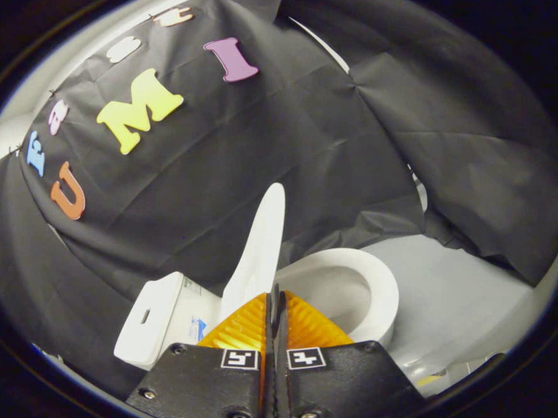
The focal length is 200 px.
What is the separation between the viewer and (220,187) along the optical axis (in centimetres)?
92.1

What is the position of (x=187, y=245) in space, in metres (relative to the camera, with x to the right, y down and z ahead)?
(-0.496, 0.228, 1.004)

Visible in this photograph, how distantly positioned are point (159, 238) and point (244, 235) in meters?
0.474

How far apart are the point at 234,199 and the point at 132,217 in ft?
1.866

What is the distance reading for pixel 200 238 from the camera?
1.004m

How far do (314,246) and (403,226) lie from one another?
0.563m

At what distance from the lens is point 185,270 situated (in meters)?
1.064

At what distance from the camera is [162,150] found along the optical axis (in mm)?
768

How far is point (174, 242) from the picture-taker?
3.209ft

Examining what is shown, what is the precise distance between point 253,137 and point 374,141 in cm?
56.7

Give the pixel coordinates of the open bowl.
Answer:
(355, 286)

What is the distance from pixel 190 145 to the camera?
0.799m

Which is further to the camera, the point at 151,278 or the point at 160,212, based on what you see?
the point at 151,278

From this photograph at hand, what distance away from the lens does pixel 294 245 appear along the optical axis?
46.00 inches

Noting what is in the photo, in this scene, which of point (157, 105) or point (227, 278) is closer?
point (157, 105)

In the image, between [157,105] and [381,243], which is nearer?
[157,105]

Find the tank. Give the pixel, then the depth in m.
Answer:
[156, 321], 0.326 m

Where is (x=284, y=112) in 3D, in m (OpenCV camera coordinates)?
(0.026, -0.518, 0.837)

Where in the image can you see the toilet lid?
(263,245)

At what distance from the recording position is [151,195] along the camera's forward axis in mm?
841
